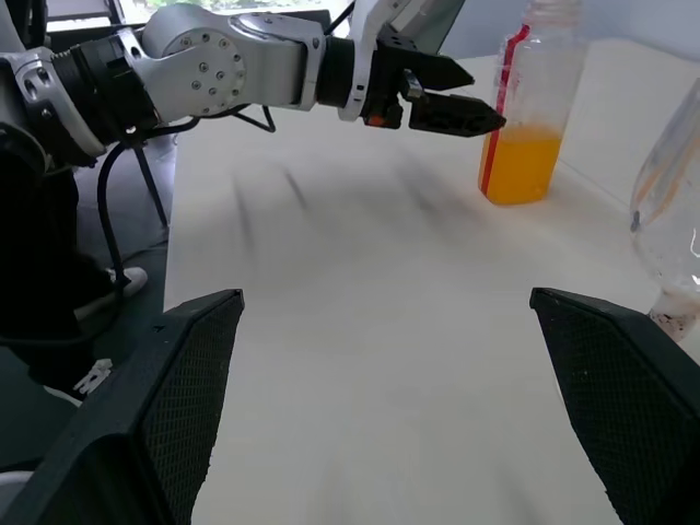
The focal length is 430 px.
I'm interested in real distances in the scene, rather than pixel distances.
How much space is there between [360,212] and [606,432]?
0.308 metres

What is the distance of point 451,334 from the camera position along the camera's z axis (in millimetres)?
268

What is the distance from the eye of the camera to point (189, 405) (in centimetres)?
7.0

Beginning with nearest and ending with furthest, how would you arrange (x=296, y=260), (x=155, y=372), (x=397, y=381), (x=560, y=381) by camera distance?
(x=155, y=372) → (x=560, y=381) → (x=397, y=381) → (x=296, y=260)

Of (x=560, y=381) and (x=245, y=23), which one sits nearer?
(x=560, y=381)

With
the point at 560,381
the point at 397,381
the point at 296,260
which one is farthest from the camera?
the point at 296,260

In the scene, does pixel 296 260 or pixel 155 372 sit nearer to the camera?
pixel 155 372

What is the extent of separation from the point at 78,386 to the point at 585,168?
1122 millimetres

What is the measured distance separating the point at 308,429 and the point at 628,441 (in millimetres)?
176

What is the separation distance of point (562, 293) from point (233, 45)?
261 millimetres

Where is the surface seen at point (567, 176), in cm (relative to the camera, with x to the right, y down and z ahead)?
(21.1, -8.3, 40.8)

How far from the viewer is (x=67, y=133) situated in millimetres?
270

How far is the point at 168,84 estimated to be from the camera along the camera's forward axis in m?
0.275

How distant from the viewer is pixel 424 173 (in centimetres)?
42.1

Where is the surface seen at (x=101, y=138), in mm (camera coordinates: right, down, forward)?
(-160, -83, 281)

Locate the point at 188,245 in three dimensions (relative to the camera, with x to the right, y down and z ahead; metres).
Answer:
(-0.124, -0.015, 0.344)

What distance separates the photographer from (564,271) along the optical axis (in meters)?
0.308

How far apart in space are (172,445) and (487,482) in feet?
0.587

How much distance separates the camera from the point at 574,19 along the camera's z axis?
305 mm

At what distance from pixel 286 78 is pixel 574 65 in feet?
0.696

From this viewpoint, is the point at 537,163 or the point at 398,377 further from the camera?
the point at 537,163

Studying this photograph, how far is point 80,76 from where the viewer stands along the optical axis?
259 mm

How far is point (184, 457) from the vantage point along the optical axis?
0.068 meters
